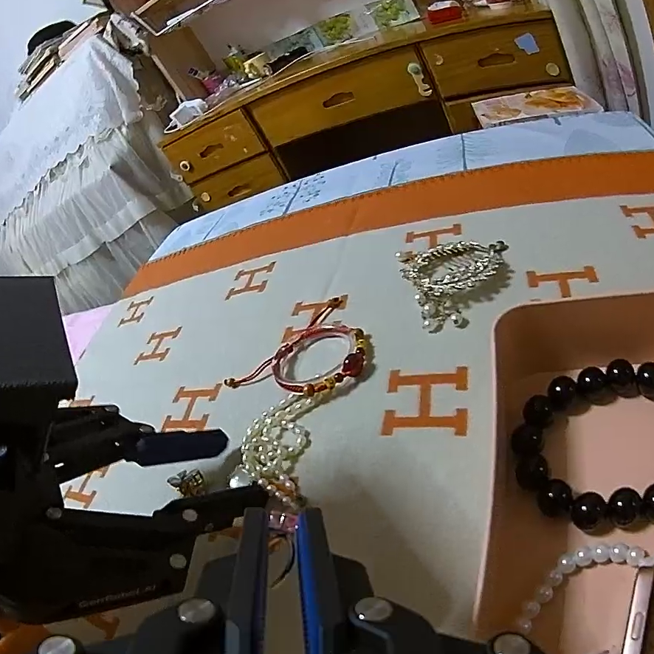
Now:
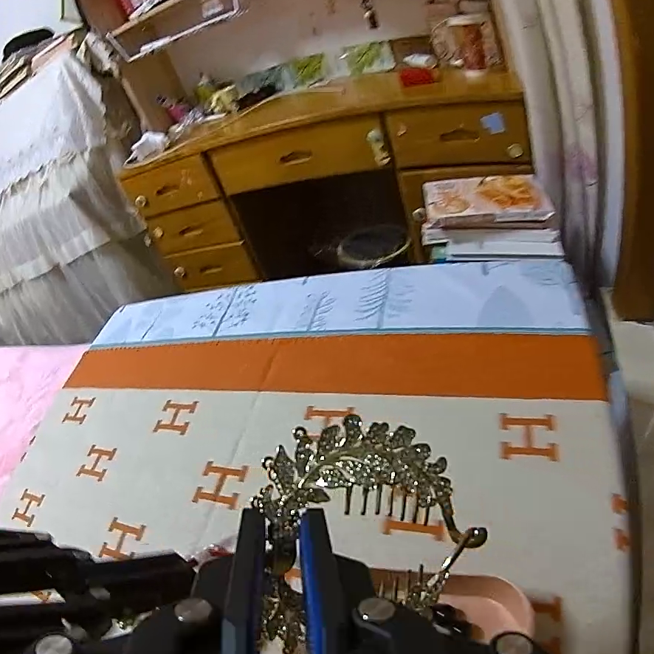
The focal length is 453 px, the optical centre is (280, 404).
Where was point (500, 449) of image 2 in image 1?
[632, 230]
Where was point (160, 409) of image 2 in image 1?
[231, 280]
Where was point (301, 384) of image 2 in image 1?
[394, 219]
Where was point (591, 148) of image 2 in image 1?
[625, 57]
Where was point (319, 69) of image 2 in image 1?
[346, 28]
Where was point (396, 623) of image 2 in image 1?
on the gripper
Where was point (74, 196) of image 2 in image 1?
[116, 169]
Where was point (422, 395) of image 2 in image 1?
[530, 203]
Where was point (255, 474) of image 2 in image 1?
[355, 300]
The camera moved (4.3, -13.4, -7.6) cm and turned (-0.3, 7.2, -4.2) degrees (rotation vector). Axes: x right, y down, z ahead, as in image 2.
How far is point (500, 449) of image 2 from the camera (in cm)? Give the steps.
In image 1: (632, 230)
Lens distortion: too large to triangulate
Estimated depth ≈ 31.8 cm
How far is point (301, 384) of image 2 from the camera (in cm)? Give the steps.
In image 1: (394, 219)
Lens distortion: too large to triangulate
Estimated depth ≈ 44.1 cm
